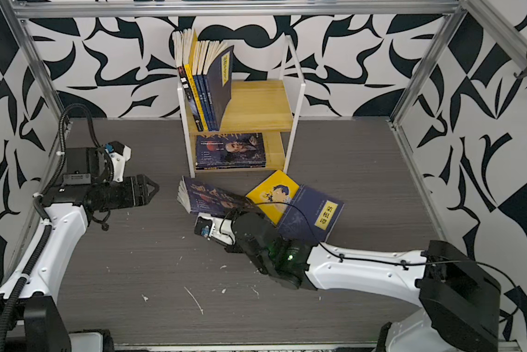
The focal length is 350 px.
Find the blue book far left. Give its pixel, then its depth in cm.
(206, 60), 82.0 cm
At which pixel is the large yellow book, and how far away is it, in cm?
(190, 65), 78.9 cm
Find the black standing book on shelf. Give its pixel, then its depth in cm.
(180, 54), 79.2 cm
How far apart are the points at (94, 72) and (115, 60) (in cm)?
8.8
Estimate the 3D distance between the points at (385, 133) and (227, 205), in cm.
72.0
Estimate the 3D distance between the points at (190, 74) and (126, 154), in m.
0.230
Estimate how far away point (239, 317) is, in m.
0.825
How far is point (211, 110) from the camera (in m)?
0.870
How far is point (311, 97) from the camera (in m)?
1.228
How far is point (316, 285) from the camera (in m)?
0.594
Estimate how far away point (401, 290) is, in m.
0.482
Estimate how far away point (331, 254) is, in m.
0.574
